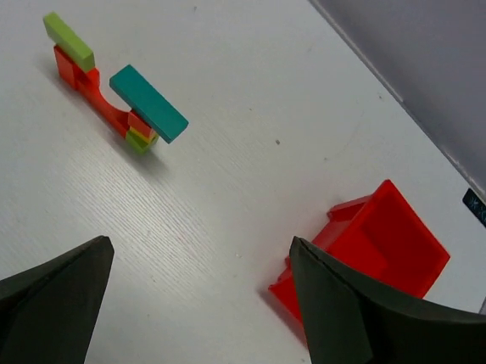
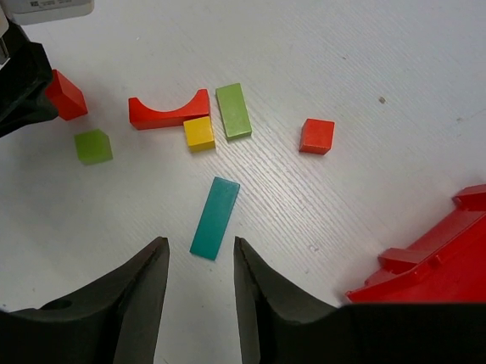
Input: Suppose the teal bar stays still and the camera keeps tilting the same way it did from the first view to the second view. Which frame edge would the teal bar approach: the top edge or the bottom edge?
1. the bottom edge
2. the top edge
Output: 1
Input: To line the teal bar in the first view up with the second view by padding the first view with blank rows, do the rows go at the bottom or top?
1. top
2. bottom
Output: 1
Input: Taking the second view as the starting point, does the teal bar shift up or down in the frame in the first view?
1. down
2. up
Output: 2
